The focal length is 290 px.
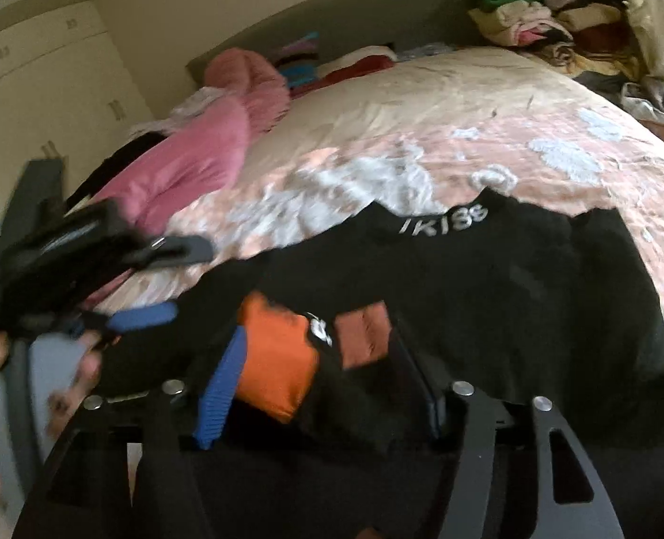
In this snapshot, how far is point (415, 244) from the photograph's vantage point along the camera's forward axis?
0.260 metres

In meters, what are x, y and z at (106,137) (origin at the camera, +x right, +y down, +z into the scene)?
(-1.882, -1.096, 1.702)

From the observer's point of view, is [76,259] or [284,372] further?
[284,372]

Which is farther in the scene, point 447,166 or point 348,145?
point 348,145

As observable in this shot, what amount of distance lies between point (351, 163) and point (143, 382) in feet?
1.448

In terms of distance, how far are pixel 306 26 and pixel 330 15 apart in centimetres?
17.2

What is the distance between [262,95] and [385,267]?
126.5 cm

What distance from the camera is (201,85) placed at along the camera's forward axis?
1.772 meters

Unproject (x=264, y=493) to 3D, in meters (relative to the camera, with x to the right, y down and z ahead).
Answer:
(-0.039, 0.137, 0.134)

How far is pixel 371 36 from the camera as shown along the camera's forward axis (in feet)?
4.326

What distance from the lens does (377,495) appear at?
0.122 metres

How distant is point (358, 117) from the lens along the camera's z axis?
684 millimetres

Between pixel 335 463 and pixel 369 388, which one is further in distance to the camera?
pixel 369 388

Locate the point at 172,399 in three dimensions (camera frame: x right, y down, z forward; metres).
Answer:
(-0.045, 0.038, 0.068)

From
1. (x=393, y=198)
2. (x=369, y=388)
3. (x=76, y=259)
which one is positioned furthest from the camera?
(x=393, y=198)

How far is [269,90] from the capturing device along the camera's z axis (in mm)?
1228

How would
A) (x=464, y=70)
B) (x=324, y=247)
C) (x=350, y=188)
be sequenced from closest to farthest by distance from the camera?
(x=324, y=247)
(x=350, y=188)
(x=464, y=70)

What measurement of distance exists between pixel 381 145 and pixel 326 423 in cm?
45.9

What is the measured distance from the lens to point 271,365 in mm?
167

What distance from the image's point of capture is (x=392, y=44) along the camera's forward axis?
132.9cm

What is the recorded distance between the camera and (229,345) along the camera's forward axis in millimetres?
101

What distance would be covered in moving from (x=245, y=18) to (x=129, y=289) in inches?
83.81

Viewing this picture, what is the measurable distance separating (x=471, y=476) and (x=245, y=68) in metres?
1.847
